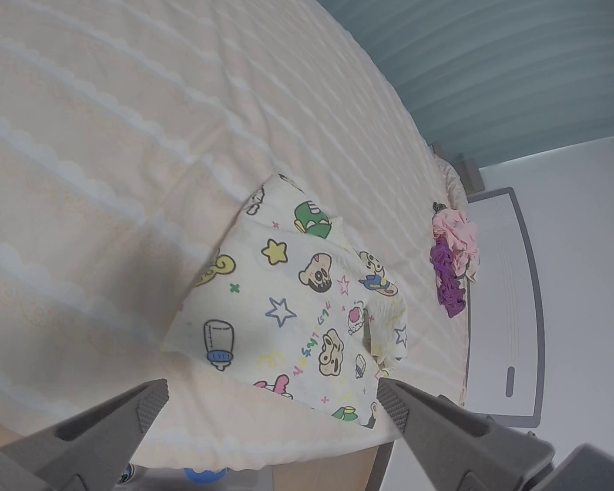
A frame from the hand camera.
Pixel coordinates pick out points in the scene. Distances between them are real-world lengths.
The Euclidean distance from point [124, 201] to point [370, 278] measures 25 centimeters.
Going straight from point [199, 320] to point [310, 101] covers 40 centimeters.
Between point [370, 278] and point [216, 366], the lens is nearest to point [216, 366].
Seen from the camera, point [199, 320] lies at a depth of 14 centimeters.
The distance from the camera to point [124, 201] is 14 centimeters.
